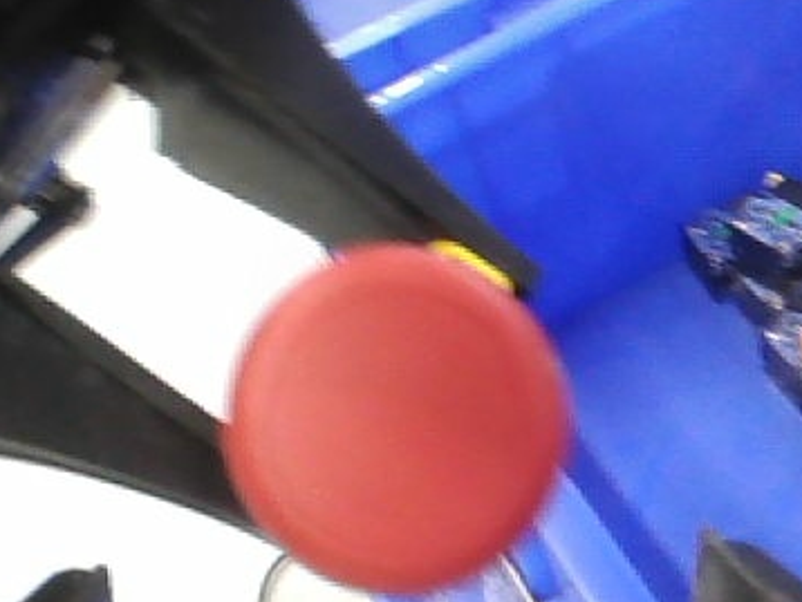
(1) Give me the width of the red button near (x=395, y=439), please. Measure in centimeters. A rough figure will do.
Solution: approx. 4 cm
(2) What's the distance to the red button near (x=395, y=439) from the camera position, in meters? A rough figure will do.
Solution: approx. 0.12 m
